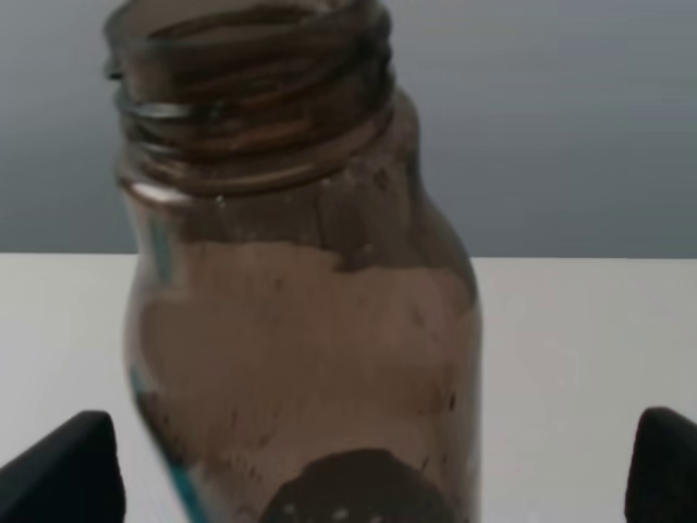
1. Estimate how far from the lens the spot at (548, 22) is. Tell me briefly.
The spot at (548, 22) sits 40.5 cm from the camera.
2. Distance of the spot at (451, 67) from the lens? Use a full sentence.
The camera sees the spot at (451, 67) at a depth of 43.4 cm.
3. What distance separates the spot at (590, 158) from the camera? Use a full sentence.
Relative to the camera, the spot at (590, 158) sits at a depth of 45.6 cm.
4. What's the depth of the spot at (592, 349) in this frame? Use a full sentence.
By my estimate, the spot at (592, 349) is 31.2 cm from the camera.
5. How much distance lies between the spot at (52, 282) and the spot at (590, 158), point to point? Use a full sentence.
The Euclidean distance from the spot at (52, 282) to the spot at (590, 158) measures 35.4 cm.
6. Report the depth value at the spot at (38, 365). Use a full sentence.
The camera's distance to the spot at (38, 365) comes out to 34.1 cm.
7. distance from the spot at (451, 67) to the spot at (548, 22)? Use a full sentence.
A string stretched from the spot at (451, 67) to the spot at (548, 22) would measure 6.4 cm.
